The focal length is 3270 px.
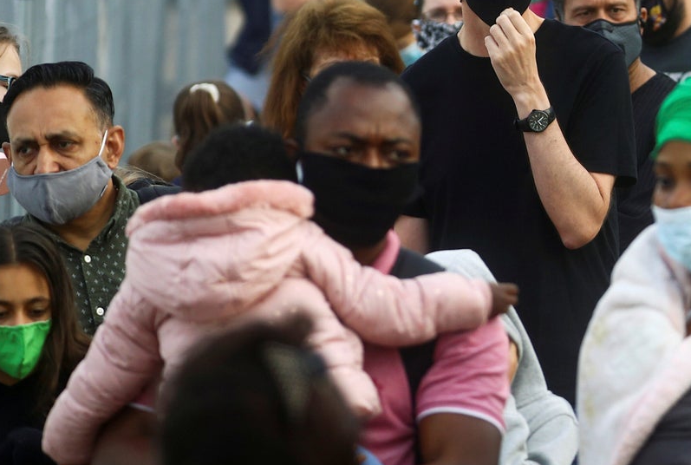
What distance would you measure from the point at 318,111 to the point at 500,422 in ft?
2.28

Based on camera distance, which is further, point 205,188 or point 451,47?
point 451,47

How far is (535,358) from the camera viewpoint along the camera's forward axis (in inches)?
256

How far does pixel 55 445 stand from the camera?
573 centimetres

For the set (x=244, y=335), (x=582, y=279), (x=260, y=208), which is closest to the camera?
(x=244, y=335)

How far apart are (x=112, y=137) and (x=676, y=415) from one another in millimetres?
2800

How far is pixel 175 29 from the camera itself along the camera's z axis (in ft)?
78.3

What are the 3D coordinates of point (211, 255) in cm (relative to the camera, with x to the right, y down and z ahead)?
(-21, 4, 523)

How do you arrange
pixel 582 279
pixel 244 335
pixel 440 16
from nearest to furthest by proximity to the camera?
pixel 244 335 < pixel 582 279 < pixel 440 16

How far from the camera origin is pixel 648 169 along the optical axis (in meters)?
9.90

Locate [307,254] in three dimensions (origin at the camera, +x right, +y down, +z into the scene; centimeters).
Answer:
(-6, 4, 539)

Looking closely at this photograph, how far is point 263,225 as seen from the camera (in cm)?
530

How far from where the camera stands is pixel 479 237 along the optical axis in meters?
8.39

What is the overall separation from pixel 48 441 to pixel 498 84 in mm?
2988

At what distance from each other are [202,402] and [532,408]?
2753 mm

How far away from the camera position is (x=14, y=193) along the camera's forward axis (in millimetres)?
7809

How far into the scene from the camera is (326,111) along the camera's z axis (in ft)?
19.0

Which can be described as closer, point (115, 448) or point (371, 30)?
point (115, 448)

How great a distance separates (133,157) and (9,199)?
2.07 ft

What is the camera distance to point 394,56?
9.53 meters

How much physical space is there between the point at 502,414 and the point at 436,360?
0.14 m

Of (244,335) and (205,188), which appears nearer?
(244,335)

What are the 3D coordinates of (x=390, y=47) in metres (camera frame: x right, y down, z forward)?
(0.13, -0.54, 9.49)
